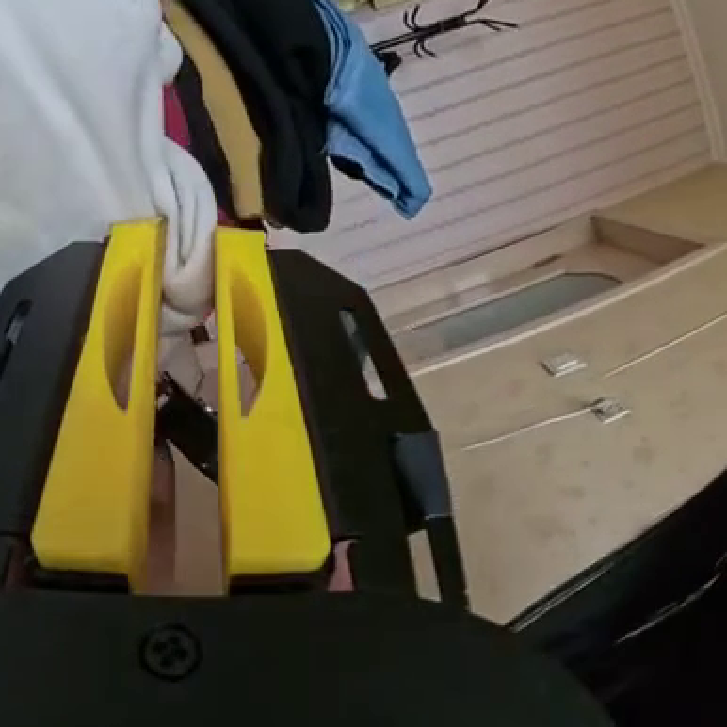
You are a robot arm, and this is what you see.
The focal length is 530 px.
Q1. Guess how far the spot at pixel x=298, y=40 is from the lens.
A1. 45.3 centimetres

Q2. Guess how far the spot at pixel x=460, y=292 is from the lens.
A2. 259.3 centimetres

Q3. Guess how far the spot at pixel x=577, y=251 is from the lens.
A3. 252.8 centimetres

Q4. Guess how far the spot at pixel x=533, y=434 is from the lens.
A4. 128.9 centimetres

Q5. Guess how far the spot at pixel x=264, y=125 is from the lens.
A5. 49.9 centimetres

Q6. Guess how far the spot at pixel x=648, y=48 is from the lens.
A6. 219.8 centimetres

